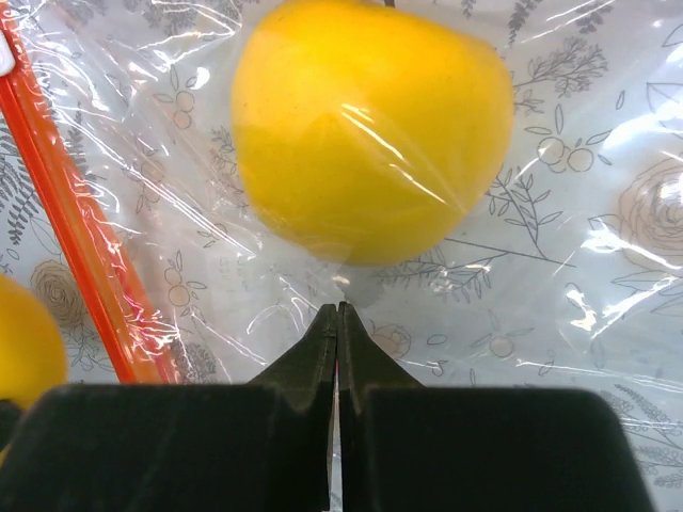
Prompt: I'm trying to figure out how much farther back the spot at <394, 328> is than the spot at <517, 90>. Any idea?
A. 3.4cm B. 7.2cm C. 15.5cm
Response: A.

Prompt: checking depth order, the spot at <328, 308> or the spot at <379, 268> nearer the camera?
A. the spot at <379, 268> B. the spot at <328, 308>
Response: B.

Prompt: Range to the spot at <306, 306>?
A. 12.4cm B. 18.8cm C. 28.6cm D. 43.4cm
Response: B.

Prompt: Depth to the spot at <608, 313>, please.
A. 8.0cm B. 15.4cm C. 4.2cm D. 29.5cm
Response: B.

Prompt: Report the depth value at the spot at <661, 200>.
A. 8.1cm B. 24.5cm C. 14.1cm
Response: C.

